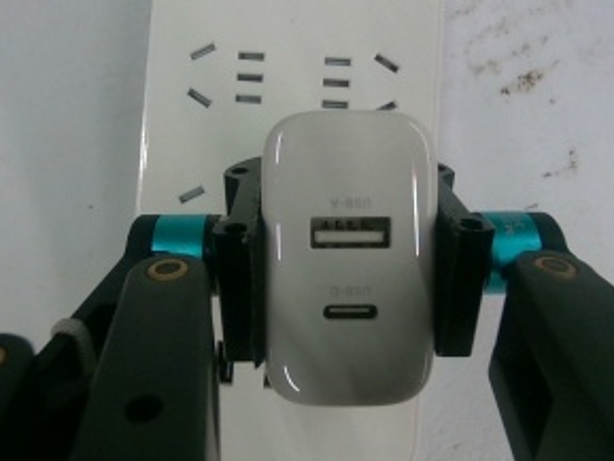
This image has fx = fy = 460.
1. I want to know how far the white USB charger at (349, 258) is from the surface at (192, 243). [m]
0.031 meters.
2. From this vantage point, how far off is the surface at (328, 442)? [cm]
13.2 centimeters.
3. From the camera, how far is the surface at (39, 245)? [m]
0.160 meters.
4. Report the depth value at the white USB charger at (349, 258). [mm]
92 millimeters.
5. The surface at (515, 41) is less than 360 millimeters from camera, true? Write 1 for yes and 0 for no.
1
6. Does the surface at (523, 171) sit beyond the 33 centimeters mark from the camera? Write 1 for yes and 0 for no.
0
